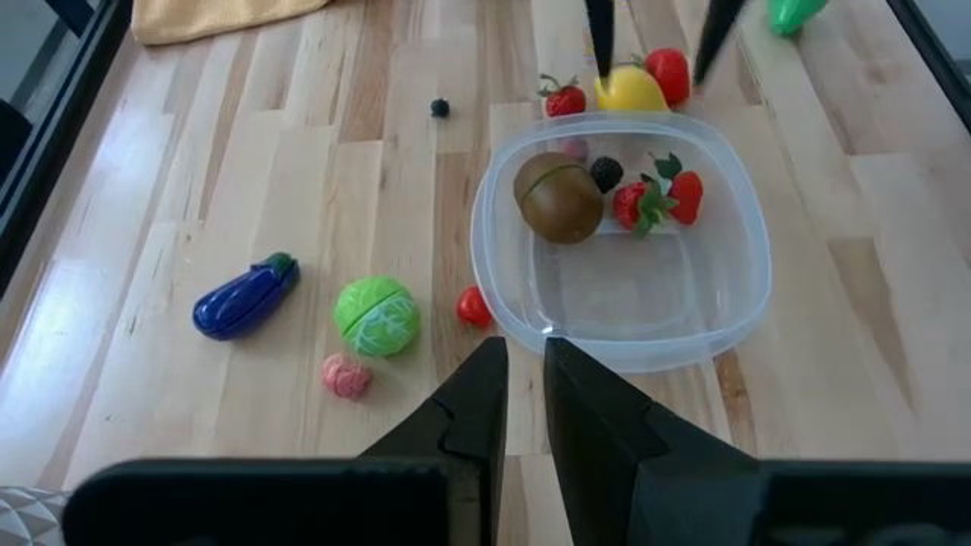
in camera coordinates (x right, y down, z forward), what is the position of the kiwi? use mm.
(44, -51, 317)
